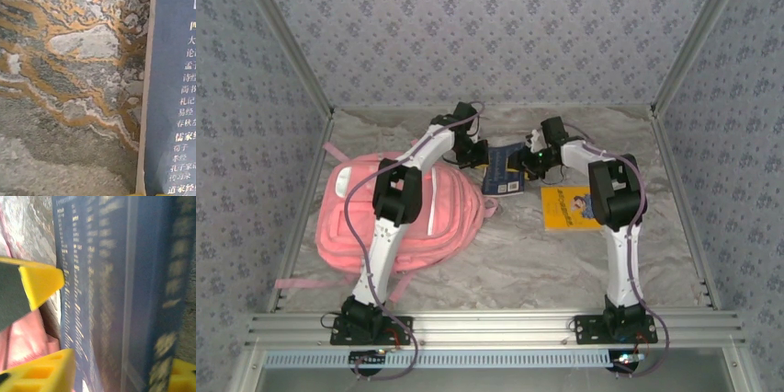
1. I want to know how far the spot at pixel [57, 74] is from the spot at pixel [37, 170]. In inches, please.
1.0 inches
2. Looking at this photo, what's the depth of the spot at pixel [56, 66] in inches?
3.0 inches
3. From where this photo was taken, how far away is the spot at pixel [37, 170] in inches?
3.3 inches
